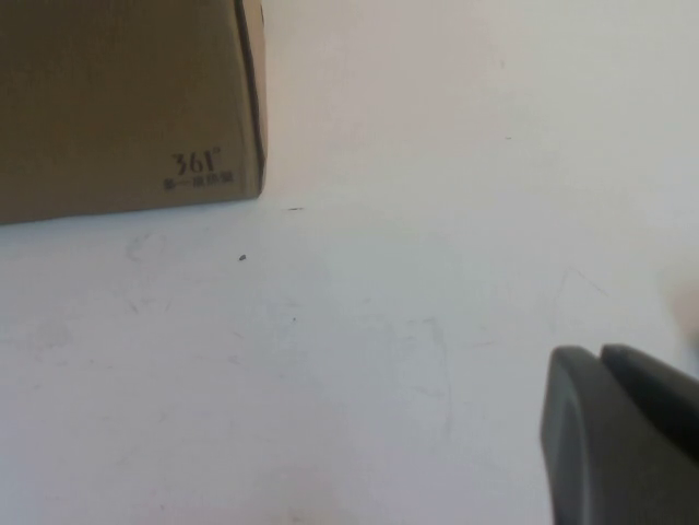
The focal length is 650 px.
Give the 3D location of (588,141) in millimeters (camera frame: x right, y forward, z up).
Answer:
(149, 399, 77)

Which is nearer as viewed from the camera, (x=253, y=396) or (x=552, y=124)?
(x=253, y=396)

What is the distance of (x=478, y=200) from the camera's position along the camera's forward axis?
0.360 metres

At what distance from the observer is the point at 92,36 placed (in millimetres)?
292

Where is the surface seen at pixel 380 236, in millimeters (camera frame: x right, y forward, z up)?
(21, 341, 17)

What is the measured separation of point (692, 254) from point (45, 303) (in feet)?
1.020

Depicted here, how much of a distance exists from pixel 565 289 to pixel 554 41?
0.910 feet

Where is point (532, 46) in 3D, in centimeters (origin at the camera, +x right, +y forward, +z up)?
(14.5, 50.0, 16.9)

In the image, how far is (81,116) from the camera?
31.8cm

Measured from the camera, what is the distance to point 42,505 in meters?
0.236

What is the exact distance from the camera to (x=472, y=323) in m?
0.293

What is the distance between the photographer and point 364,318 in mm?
298

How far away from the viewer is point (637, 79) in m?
0.455

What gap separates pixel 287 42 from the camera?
0.525 m

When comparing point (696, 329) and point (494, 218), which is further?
point (494, 218)

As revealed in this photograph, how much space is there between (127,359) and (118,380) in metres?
0.011

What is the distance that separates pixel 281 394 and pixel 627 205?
21.3 centimetres

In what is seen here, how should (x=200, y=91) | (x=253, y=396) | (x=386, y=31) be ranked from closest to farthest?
(x=253, y=396), (x=200, y=91), (x=386, y=31)

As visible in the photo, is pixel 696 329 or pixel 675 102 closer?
pixel 696 329

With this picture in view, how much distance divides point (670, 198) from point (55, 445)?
32.0 cm

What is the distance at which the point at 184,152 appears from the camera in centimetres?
34.2

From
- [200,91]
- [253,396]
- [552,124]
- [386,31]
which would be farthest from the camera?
[386,31]

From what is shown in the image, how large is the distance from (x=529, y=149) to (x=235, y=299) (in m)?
0.203
